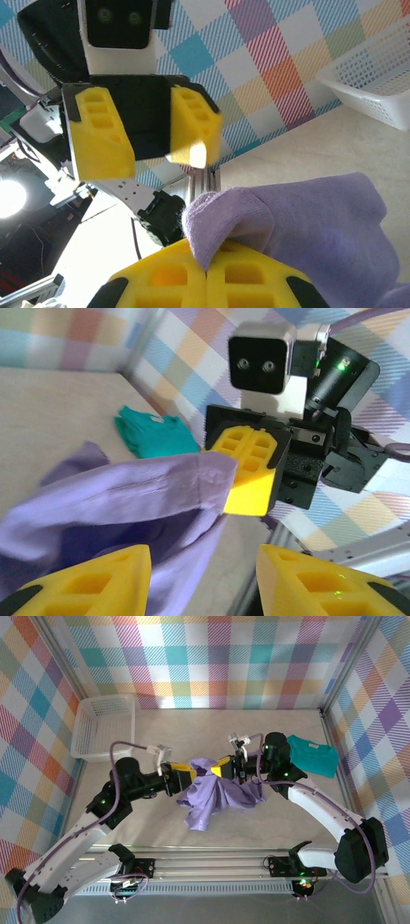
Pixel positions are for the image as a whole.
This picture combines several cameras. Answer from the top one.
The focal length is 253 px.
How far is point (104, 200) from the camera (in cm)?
104.5
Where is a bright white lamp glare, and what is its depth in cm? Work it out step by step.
Pixel: (13, 192)
Opposite edges: (13, 180), (13, 214)
Size in the image = 214 - 180 = 34 px
Actual size ≈ 14.4 cm
Distance = focal length * actual size / size in the image = 253 * 14.4 / 34 = 107.2 cm
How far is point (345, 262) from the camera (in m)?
0.115
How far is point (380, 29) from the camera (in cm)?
60.8
